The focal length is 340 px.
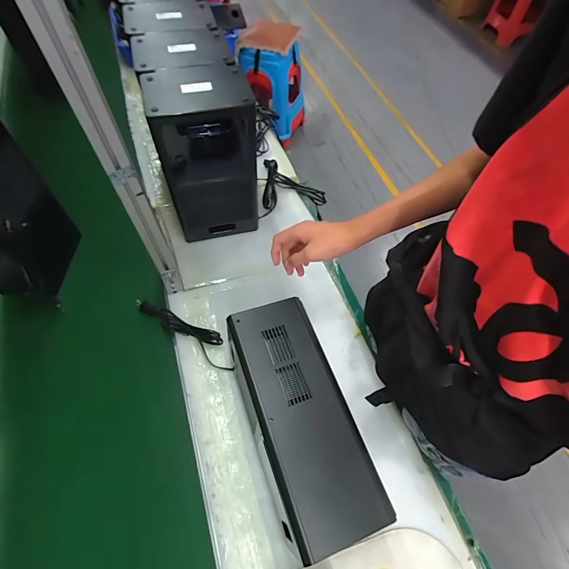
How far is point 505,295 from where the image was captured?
293 millimetres

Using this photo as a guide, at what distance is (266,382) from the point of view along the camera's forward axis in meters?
0.52

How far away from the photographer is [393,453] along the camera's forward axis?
0.66 metres

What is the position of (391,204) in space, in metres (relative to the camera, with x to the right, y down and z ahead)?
(0.148, -0.111, 0.467)

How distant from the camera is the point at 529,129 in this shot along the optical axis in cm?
24.9

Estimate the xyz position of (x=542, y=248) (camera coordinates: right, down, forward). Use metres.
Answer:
(0.189, -0.026, 0.248)

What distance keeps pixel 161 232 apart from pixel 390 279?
0.47m

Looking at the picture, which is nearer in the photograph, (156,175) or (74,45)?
(74,45)

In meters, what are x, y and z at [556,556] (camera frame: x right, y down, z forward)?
(1.004, 1.005, 1.252)

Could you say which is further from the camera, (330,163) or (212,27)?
(330,163)

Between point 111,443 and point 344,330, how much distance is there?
2.784ft

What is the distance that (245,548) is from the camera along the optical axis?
0.56 meters

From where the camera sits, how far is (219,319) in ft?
2.56

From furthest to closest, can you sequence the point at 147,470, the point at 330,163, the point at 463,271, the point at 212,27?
the point at 330,163 > the point at 147,470 > the point at 212,27 > the point at 463,271

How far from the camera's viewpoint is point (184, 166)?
38.36 inches

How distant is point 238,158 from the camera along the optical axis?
1.07 meters

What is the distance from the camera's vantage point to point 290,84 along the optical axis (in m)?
2.01

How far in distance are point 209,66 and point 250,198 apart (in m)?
0.28

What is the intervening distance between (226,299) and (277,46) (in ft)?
6.33

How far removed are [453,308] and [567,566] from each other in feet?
5.14

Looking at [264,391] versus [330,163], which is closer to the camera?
[264,391]

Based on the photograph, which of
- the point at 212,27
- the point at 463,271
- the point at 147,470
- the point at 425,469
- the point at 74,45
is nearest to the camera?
the point at 463,271

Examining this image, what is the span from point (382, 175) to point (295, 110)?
2.331ft
